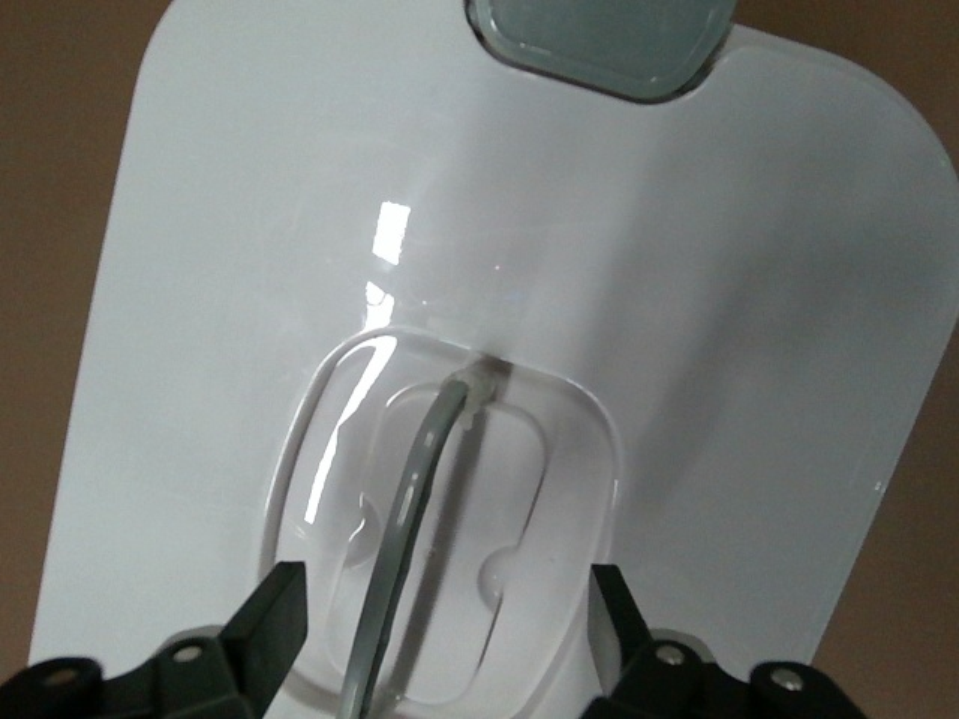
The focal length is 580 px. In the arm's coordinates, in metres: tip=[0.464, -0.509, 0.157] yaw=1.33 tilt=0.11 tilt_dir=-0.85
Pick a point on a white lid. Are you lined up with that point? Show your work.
White lid: at (719, 300)
Where the gripper would land: (466, 501)
Gap right in the picture ≈ 0.092 m
Gap up in the picture ≈ 0.076 m
Picture right, in the arm's axes = (cos(yaw), sin(yaw)) = (cos(1.33), sin(1.33)) = (0.238, 0.971)
Picture up, in the arm's axes = (-sin(yaw), cos(yaw)) = (-0.971, 0.238)
Move = gap right × picture right + gap up × picture up = 0.092 × (0.238, 0.971) + 0.076 × (-0.971, 0.238) = (-0.052, 0.107) m
Goal = tip + move = (0.464, -0.509) + (-0.052, 0.107) = (0.412, -0.402) m
Length of the move = √((-0.052)² + 0.107²) = 0.119 m
Lined up (within 0.02 m)? 0.119 ≥ 0.02, so no
